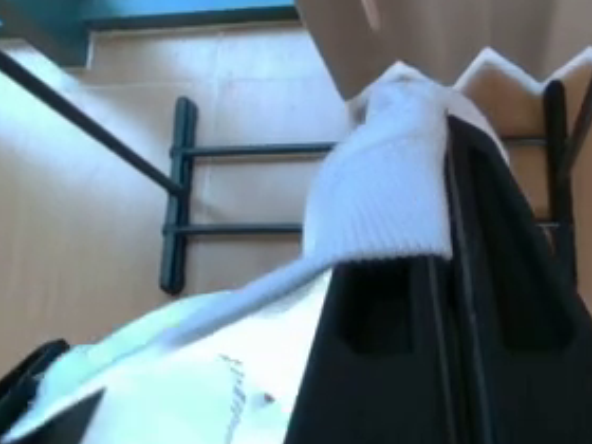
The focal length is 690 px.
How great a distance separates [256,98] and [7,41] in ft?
2.048

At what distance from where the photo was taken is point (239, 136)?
1478 millimetres

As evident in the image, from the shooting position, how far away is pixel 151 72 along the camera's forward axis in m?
1.553

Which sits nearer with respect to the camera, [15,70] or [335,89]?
[15,70]

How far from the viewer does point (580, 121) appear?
3.157 ft

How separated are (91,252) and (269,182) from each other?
0.409 meters

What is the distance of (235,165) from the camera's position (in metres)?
1.483

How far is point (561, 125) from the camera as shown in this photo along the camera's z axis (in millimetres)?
1292

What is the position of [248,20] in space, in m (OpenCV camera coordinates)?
(-0.099, -0.438, 1.487)

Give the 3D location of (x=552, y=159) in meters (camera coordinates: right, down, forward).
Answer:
(0.505, -0.121, 1.298)

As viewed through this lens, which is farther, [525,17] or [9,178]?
[9,178]

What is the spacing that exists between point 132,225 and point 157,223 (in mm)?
57

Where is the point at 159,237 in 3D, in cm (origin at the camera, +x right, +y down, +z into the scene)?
(-28.0, 3.1, 150.0)

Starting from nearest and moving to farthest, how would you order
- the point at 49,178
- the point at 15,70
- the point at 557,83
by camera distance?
the point at 15,70 → the point at 557,83 → the point at 49,178

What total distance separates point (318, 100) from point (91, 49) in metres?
0.548

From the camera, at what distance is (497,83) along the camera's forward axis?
4.487 feet

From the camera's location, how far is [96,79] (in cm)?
158.8

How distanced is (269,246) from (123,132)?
419 mm

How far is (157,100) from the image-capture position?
1536 millimetres

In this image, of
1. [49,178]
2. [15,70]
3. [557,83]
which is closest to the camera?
[15,70]

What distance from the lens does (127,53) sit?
1.575 metres

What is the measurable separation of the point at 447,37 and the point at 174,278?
0.726 m

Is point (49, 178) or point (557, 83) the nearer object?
point (557, 83)
